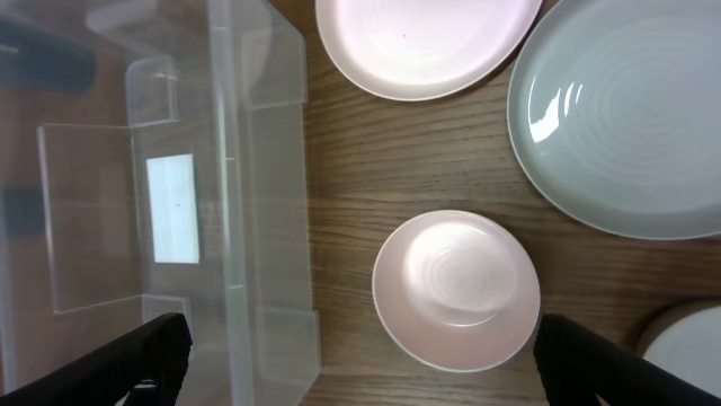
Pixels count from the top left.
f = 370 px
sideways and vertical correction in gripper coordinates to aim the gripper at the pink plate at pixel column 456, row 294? 3.3 inches right and 5.1 inches down
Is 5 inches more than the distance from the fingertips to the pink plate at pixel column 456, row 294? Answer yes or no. No
